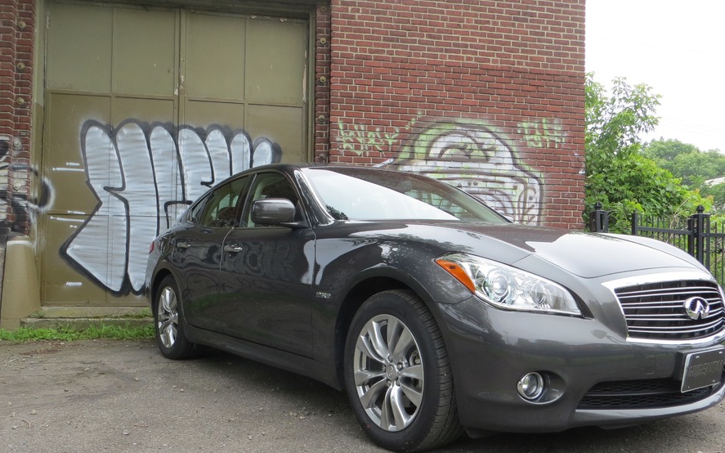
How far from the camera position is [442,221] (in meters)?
4.26

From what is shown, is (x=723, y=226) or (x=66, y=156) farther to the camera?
(x=723, y=226)

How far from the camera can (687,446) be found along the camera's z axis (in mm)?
3582

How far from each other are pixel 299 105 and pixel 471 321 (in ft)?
21.3

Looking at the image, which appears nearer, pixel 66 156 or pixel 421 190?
pixel 421 190

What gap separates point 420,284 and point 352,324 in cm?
54

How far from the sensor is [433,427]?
3.24 metres

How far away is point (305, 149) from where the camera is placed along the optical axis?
919cm

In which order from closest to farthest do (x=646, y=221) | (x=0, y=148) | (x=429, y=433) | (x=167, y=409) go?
1. (x=429, y=433)
2. (x=167, y=409)
3. (x=0, y=148)
4. (x=646, y=221)

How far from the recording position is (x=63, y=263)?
8.63 meters

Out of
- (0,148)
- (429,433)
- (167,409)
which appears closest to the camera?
(429,433)

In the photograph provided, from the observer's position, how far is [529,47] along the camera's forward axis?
30.1 ft

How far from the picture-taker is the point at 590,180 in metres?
11.7

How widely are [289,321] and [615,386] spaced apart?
6.16 ft

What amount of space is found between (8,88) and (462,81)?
210 inches

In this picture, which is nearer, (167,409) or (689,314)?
(689,314)

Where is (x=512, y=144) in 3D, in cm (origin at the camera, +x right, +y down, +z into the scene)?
(191, -105, 911)

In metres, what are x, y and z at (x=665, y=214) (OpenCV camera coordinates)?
(5.06, -0.20, 11.88)

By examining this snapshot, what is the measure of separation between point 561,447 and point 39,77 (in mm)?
7586

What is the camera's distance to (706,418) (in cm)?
415

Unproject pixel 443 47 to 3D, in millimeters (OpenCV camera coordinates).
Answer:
(1020, -2250, 8997)

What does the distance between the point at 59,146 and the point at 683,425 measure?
7.49 m

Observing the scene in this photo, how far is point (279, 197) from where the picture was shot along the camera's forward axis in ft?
15.8
